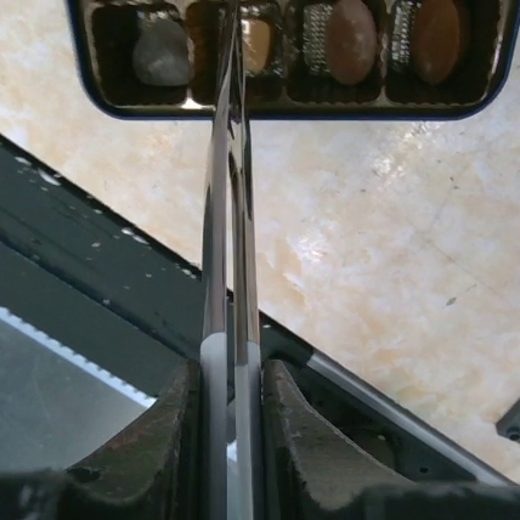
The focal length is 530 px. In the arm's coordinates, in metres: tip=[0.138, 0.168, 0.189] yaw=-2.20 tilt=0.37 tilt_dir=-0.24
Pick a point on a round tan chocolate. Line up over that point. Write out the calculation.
Round tan chocolate: at (349, 24)
Spot straight below the gripper: (289, 175)
Gap right in the image ~ 0.026 m
Gap up in the image ~ 0.081 m
Image right, in the arm's axes = (cos(yaw), sin(yaw)) = (cos(-2.20), sin(-2.20)) = (-0.589, -0.808)
Image up, in the arm's axes = (-sin(yaw), cos(yaw)) = (0.808, -0.589)
Move = gap right * image right + gap up * image up = 0.026 * (-0.589, -0.808) + 0.081 * (0.808, -0.589) = (0.050, -0.069) m
Target = tip + move = (0.138, 0.168) + (0.050, -0.069) = (0.188, 0.099) m
Length of the move = sqrt(0.050**2 + (-0.069)**2) = 0.085 m
Lined up already (within 0.02 m)? 0.085 >= 0.02, so no
